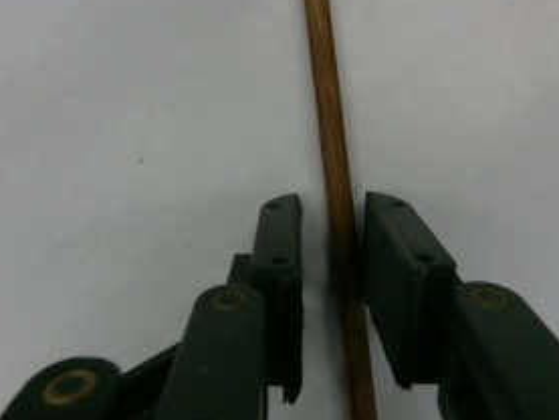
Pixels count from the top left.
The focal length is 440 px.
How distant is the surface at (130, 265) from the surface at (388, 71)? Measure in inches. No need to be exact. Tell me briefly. The 3D distance between the surface at (388, 71) and the surface at (130, 265) comes to 3in.
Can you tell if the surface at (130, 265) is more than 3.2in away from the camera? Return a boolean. True
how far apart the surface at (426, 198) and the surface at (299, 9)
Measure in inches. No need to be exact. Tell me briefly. As the crow flies, the surface at (426, 198) to the surface at (299, 9) is 2in.
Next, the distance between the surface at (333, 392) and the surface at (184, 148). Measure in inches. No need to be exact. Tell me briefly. The surface at (333, 392) and the surface at (184, 148) sit about 3in from each other.
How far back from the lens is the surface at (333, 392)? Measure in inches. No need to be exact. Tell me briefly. The distance between the lens and the surface at (333, 392) is 5in.
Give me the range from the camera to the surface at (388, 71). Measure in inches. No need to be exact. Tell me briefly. Measured from the camera, the surface at (388, 71) is 4in away.
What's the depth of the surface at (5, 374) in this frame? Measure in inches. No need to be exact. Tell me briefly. The camera is separated from the surface at (5, 374) by 5in.
